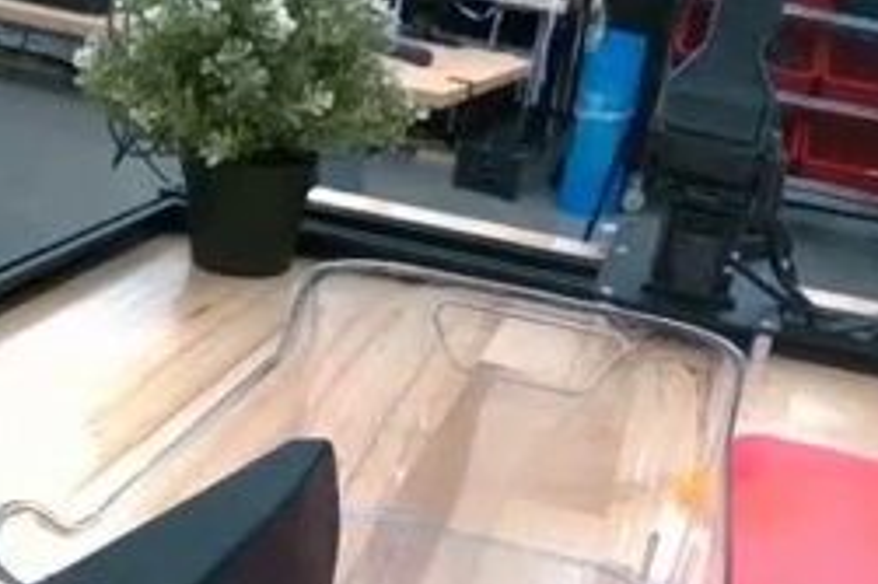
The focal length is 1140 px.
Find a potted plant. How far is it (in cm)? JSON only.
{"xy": [250, 82], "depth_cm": 65.1}
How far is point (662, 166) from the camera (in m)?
0.74
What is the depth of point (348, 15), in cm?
68.9
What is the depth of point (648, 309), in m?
0.76
